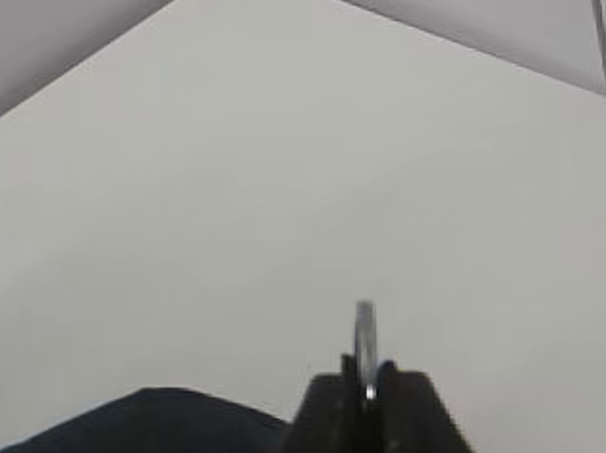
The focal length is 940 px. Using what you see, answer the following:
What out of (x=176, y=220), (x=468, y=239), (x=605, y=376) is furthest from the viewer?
(x=176, y=220)

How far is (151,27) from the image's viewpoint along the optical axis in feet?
2.527

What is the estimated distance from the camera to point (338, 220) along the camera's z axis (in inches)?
19.48

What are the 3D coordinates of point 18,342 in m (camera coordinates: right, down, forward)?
(-0.154, 0.063, 0.529)

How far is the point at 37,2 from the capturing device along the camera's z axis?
0.738 metres

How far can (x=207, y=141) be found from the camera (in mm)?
606

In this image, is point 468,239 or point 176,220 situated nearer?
point 468,239

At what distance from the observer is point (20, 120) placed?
73.8 centimetres

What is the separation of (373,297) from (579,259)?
0.097 m

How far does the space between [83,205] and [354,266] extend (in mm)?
219

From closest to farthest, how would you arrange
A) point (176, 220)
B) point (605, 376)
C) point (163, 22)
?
point (605, 376), point (176, 220), point (163, 22)

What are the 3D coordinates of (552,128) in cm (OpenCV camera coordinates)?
(12.8, -5.1, 47.9)

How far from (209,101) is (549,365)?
1.134ft

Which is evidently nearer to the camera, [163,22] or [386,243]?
[386,243]

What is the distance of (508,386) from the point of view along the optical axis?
0.374m

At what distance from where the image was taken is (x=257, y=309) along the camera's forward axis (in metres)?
0.470

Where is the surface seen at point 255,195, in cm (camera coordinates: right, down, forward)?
(-2.7, -1.8, 54.2)

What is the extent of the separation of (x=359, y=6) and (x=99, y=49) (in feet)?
0.738

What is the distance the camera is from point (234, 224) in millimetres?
530

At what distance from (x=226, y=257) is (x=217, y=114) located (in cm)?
14.7

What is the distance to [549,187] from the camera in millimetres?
448

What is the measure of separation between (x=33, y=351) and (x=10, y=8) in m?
0.320

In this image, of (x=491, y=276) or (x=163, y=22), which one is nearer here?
(x=491, y=276)
